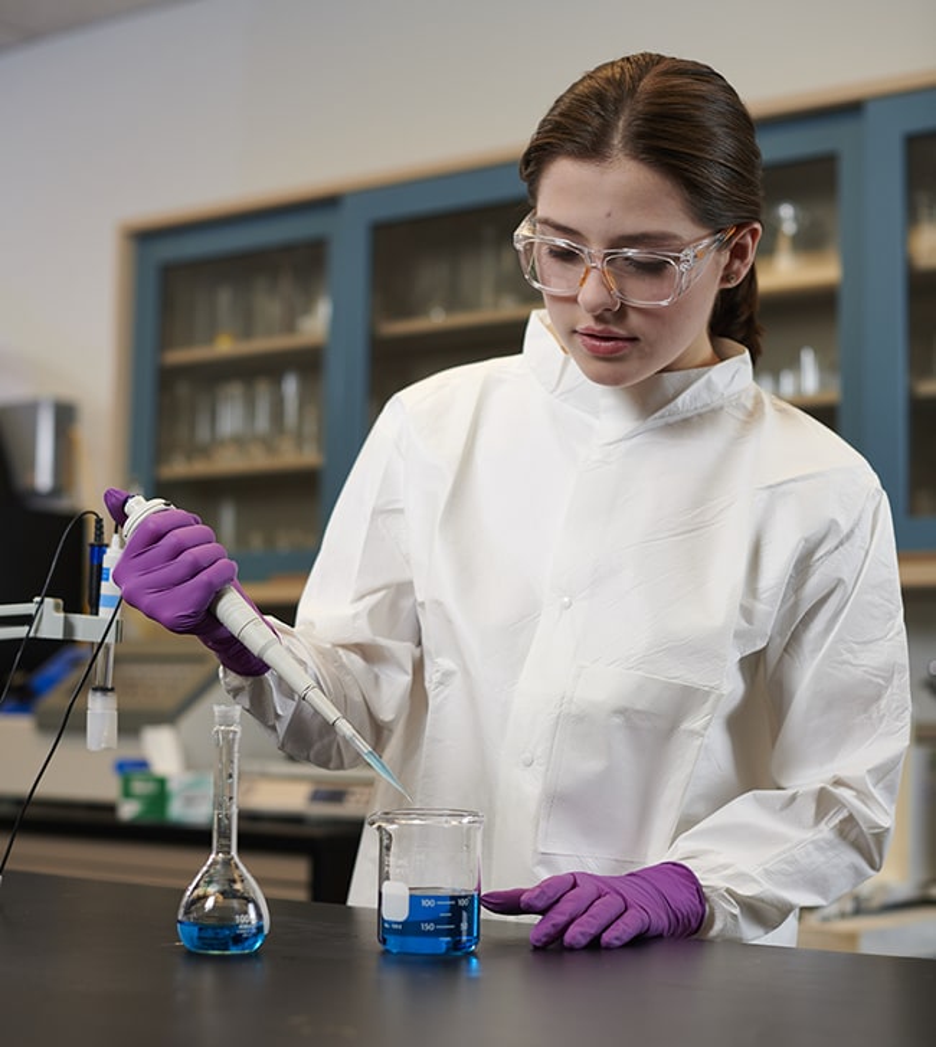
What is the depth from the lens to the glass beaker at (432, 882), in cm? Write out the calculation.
Edge pixels: (424, 808), (424, 956)
Physical size parallel to the image plane ~ 10.2 cm
Size in pixels = 956 - 808 = 148 px
Focal length ~ 1500 px
Distance from the camera = focal length * physical size / size in pixels = 1500 * 10.2 / 148 = 103.4 cm
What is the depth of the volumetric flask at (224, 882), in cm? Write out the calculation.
Edge pixels: (224, 705), (222, 956)
Physical size parallel to the image plane ~ 17.1 cm
Size in pixels = sqrt((224 - 222)**2 + (956 - 705)**2) = 251 px
Distance from the camera = focal length * physical size / size in pixels = 1500 * 17.1 / 251 = 102.2 cm
